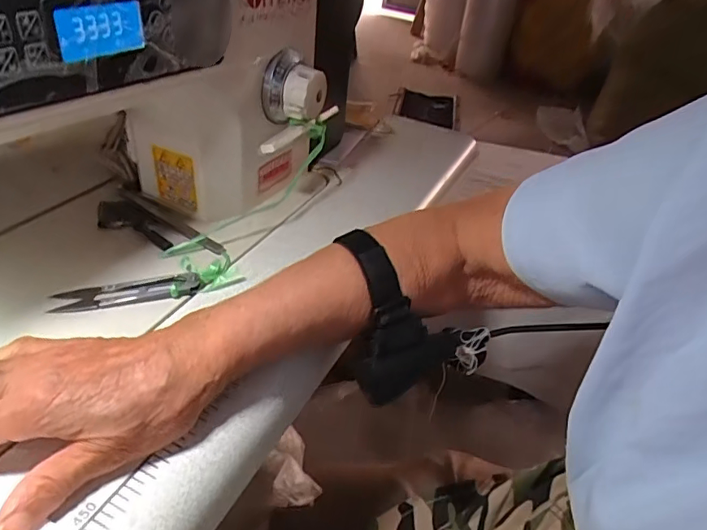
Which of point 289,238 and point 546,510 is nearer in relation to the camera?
point 546,510

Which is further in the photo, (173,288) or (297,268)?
(173,288)

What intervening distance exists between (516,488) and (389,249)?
9.46 inches

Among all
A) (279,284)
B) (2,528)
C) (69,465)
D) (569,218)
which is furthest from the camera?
(279,284)

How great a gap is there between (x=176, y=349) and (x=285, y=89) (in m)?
0.24

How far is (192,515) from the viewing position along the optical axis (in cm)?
26.4

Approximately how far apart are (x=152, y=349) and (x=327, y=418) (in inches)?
26.12

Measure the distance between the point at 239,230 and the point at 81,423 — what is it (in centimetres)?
22.2

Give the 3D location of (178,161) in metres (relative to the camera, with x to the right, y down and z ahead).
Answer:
(-0.145, -0.086, 0.425)

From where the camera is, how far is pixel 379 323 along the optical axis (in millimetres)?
336

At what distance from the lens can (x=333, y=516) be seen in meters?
0.49

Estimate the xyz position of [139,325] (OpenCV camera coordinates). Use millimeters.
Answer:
(-152, 43, 364)

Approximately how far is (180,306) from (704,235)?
0.32 m

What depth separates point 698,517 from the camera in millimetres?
209

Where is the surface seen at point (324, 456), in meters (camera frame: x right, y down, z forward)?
(-0.049, 0.326, 0.872)

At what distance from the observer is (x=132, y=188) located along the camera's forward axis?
47.5 centimetres

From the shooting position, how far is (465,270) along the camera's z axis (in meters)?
0.36

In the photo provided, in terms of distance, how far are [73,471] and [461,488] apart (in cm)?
33.7

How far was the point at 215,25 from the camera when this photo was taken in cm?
35.7

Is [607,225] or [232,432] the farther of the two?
[232,432]

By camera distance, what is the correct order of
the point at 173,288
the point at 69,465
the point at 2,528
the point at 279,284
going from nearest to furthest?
the point at 2,528
the point at 69,465
the point at 279,284
the point at 173,288

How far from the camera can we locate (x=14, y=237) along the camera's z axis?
403 mm

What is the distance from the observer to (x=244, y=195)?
453 millimetres
